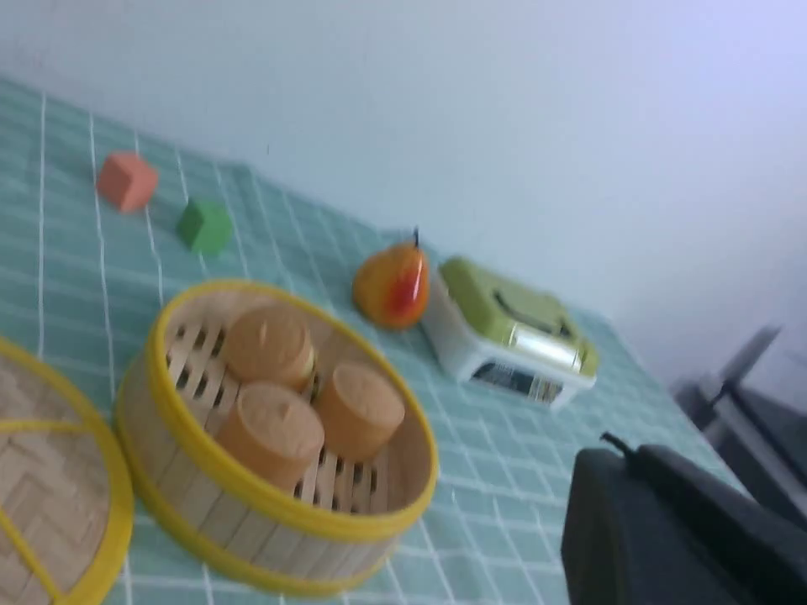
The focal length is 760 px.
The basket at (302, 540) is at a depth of 43.3 centimetres.
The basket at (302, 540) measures 19.5 centimetres across.
